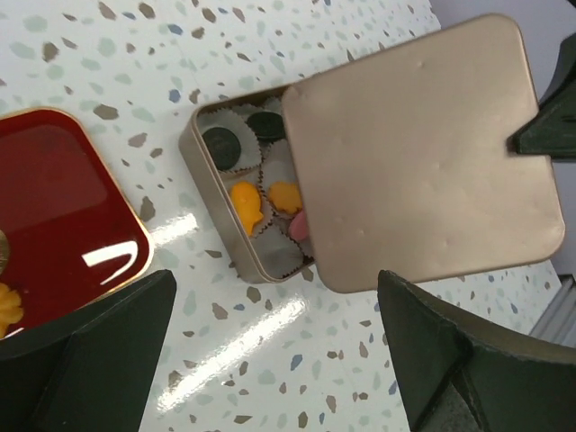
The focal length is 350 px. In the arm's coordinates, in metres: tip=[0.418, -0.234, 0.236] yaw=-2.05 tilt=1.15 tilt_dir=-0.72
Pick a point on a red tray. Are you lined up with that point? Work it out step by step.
Red tray: at (78, 243)
Going straight down, the gripper lands at: (177, 293)
Offset right in the picture ≈ -0.088 m
Offset up in the picture ≈ 0.042 m
Picture right, in the arm's axes = (cos(yaw), sin(yaw)) = (cos(-2.05), sin(-2.05)) = (-0.461, -0.887)
Picture up, in the arm's axes = (-sin(yaw), cos(yaw)) = (0.887, -0.461)
Move = offset right × picture right + offset up × picture up = -0.088 × (-0.461, -0.887) + 0.042 × (0.887, -0.461) = (0.078, 0.059) m
Goal = tip + move = (0.418, -0.234) + (0.078, 0.059) = (0.496, -0.175) m
Distance to move = √(0.078² + 0.059²) = 0.098 m
Lined up (within 0.02 m)? 0.098 ≥ 0.02, so no
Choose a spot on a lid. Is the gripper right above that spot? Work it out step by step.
Lid: at (417, 193)
Going straight down, the gripper lands at: (177, 293)
Offset right in the picture ≈ 0.136 m
Offset up in the picture ≈ 0.071 m
Picture right, in the arm's axes = (cos(yaw), sin(yaw)) = (cos(-2.05), sin(-2.05)) = (-0.461, -0.887)
Picture up, in the arm's axes = (-sin(yaw), cos(yaw)) = (0.887, -0.461)
Move = offset right × picture right + offset up × picture up = 0.136 × (-0.461, -0.887) + 0.071 × (0.887, -0.461) = (0.000, -0.153) m
Goal = tip + move = (0.418, -0.234) + (0.000, -0.153) = (0.418, -0.387) m
Distance to move = √(0.000² + (-0.153)²) = 0.153 m
Lined up (within 0.02 m)? 0.153 ≥ 0.02, so no
